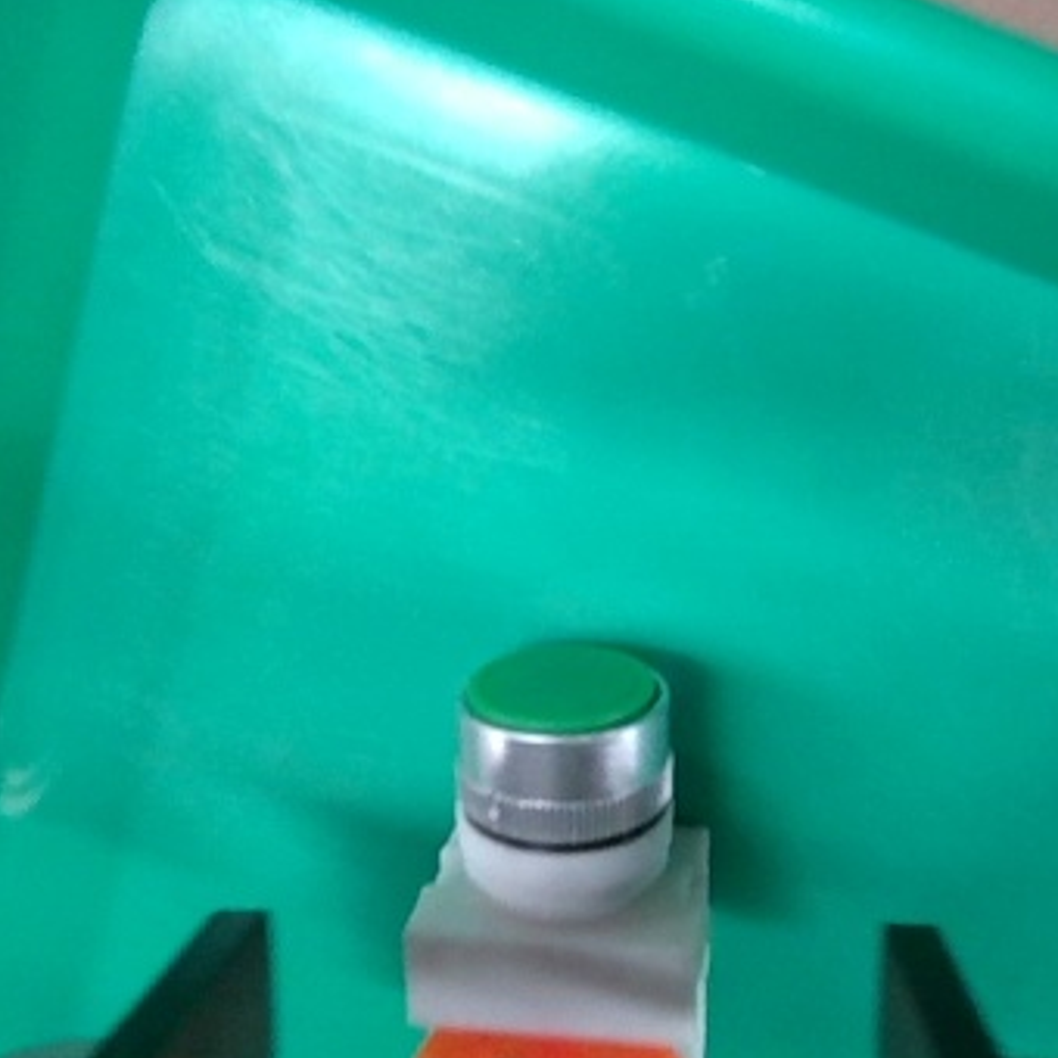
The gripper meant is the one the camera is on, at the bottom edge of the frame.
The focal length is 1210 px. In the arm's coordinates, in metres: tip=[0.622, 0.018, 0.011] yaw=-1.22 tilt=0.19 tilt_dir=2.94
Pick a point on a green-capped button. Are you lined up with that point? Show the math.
Green-capped button: at (558, 866)
Going straight down, the gripper lands at: (575, 1007)
Offset right in the picture ~ 0.000 m
Offset up in the picture ~ 0.028 m
Picture right, in the arm's axes = (cos(yaw), sin(yaw)) = (cos(-1.22), sin(-1.22)) = (0.344, -0.939)
Picture up, in the arm's axes = (-sin(yaw), cos(yaw)) = (0.939, 0.344)
Move = offset right * picture right + offset up * picture up = 0.000 * (0.344, -0.939) + 0.028 * (0.939, 0.344) = (0.026, 0.010) m
Target = tip + move = (0.622, 0.018) + (0.026, 0.010) = (0.648, 0.028) m
Distance to move = sqrt(0.026**2 + 0.010**2) = 0.028 m
Lined up (within 0.02 m)? 0.028 >= 0.02, so no
